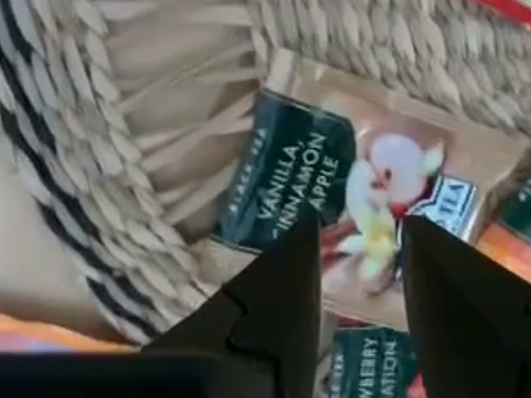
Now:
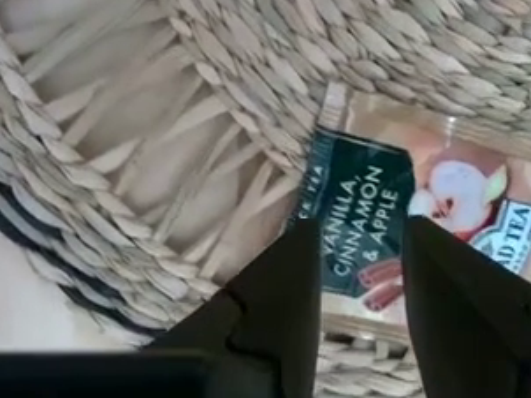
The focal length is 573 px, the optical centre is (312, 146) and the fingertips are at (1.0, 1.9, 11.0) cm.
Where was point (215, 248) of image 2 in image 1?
[167, 148]
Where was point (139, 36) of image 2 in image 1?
out of view
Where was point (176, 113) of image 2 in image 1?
[204, 2]
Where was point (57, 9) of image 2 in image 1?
out of view
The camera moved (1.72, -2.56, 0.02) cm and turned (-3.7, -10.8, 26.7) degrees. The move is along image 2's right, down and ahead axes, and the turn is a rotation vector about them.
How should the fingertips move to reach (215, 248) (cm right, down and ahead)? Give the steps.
Same point in image 1: (167, 148)
Lens distortion: small
Corrected for the turn = (167, 148) rotated by (3.7, 10.8, -26.7) degrees = (282, 151)
Shift in y = 151 - 248 = -97 px
Pixels from centre = 151 - 146 = 5 px
Depth = (focal length * move down - pixels from centre * move ahead) / shift = (573 * (-2.56) - 5 * 0.02) / (-97) = (-1466.88 - 0.1) / (-97) = -1466.98 / (-97) = 15.1 cm
Right of the camera = (x - centre x) * depth / focal length = (215 - 312) * 15.1 / 573 = -2.6 cm
Down from the camera = (y - centre y) * depth / focal length = (248 - 146) * 15.1 / 573 = 2.7 cm
Offset = (right, down, depth) - fingertips = (-2.6, 2.7, 15.1) - (1.0, 1.9, 11.0) = (-3.6, 0.8, 4.1) cm
Between the fingers? no
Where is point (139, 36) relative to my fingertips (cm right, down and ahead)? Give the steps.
Same point in image 1: out of view, so can't triangulate
Estimated depth: about 13.2 cm
Right of the camera = (x - centre x) * depth / focal length = (139 - 312) * 13.2 / 573 = -4.0 cm
Down from the camera = (y - centre y) * depth / focal length = (36 - 146) * 13.2 / 573 = -2.5 cm
Offset = (right, down, depth) - fingertips = (-4.0, -2.5, 13.2) - (1.0, 1.9, 11.0) = (-5.0, -4.4, 2.2) cm
Between the fingers? no
